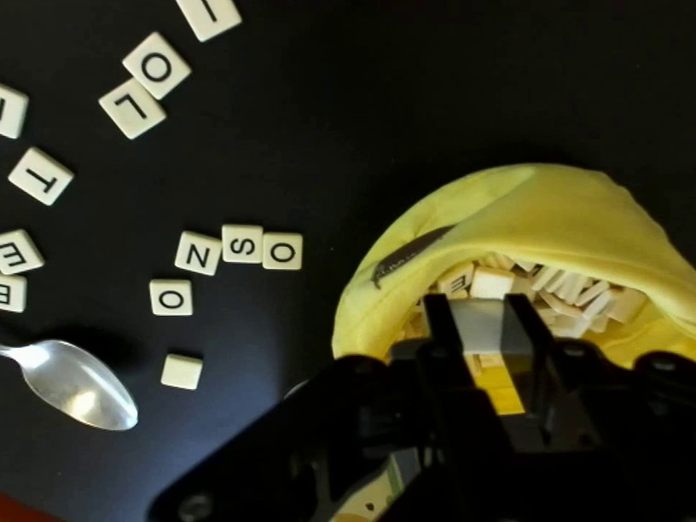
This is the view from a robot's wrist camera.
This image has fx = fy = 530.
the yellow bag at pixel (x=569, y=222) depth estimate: 22 centimeters
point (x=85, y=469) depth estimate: 33 centimeters
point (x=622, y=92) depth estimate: 24 centimeters
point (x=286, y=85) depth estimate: 23 centimeters
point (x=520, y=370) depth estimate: 15 centimeters
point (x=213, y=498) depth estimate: 8 centimeters
